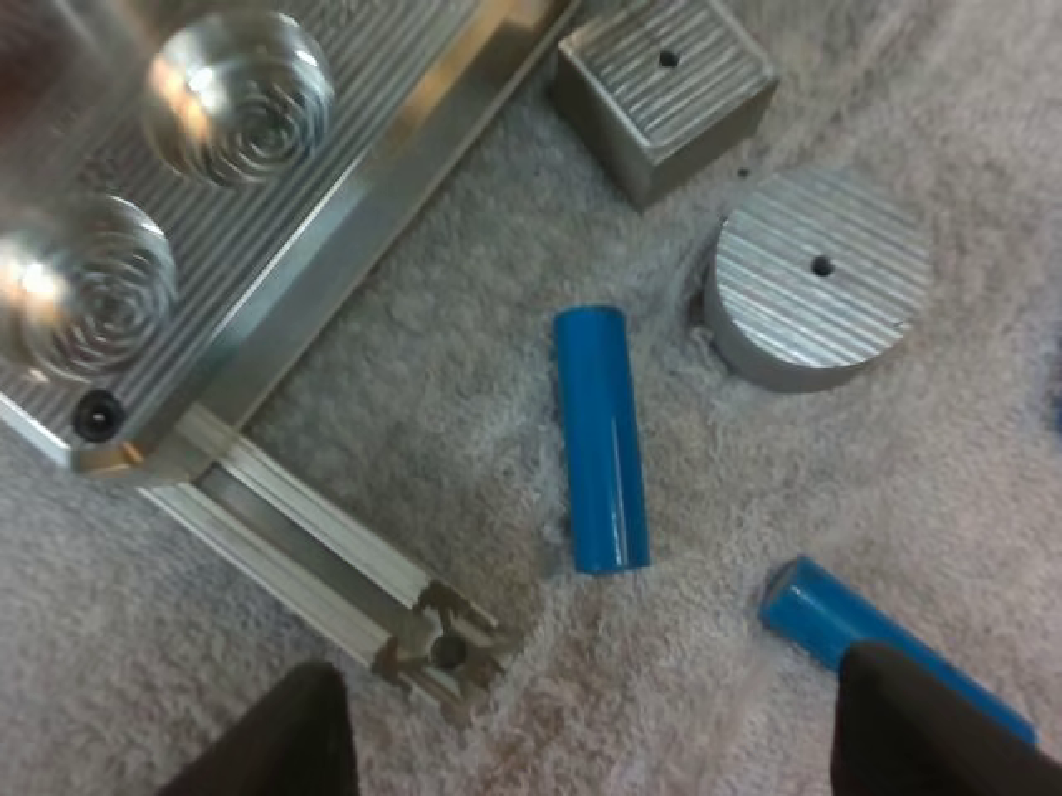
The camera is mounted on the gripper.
depth at the blue cylinder at 606,493 (centimeters)	24
true width of the blue cylinder at 606,493 (centimeters)	2
the blue cylinder at 606,493 span (centimeters)	6
